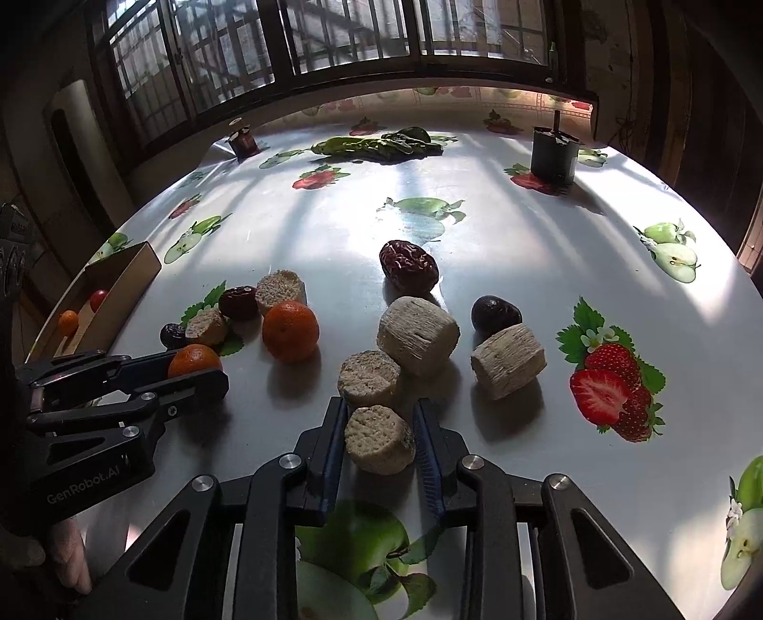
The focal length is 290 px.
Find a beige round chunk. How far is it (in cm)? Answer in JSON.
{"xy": [380, 444], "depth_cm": 10.1}
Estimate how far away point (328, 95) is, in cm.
92.9
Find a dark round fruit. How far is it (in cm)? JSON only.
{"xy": [494, 313], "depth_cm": 13.5}
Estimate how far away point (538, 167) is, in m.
0.269
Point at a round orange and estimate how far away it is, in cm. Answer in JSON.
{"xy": [290, 325], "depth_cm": 14.2}
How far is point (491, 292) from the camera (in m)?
0.170
